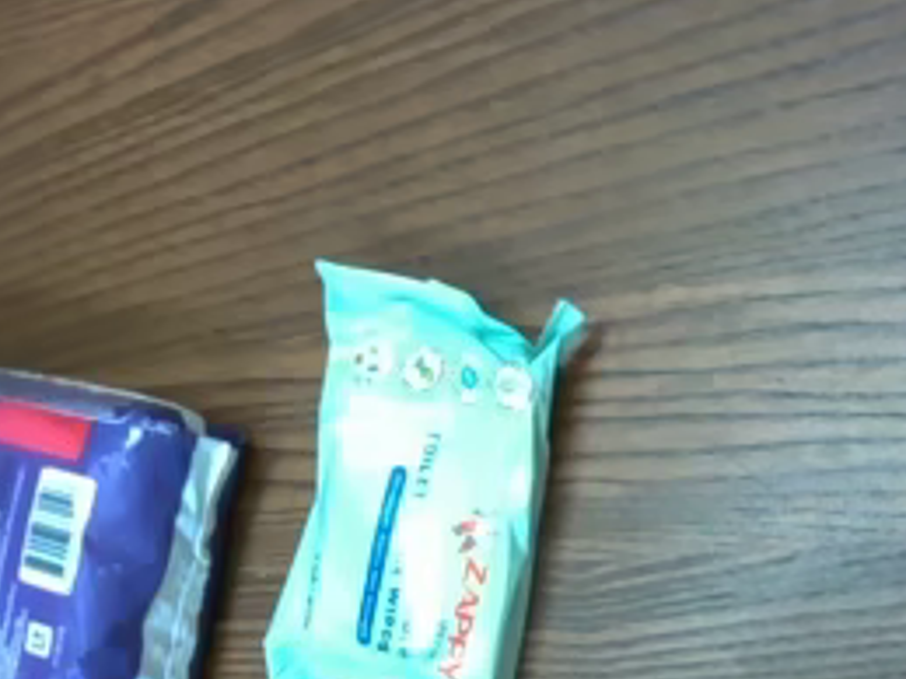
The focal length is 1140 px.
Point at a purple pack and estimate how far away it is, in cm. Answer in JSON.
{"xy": [19, 547], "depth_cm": 31.6}
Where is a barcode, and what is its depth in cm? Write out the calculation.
Position in the image: (64, 491)
Endpoints: (42, 589), (68, 473)
Size in pixels = √((68 − 42)² + (589 − 473)²) = 119 px
Physical size ≈ 3.3 cm
Depth = focal length × physical size ÷ size in pixels = 1140 × 3.3 ÷ 119 = 31.6 cm
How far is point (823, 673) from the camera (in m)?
0.29
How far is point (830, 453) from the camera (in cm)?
29.2
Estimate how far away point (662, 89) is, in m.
0.31
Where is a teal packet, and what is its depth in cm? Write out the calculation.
Position in the image: (400, 614)
Endpoints: (316, 496), (534, 532)
Size in pixels = √((534 − 316)² + (532 − 496)²) = 221 px
Physical size ≈ 6.2 cm
Depth = focal length × physical size ÷ size in pixels = 1140 × 6.2 ÷ 221 = 32.0 cm
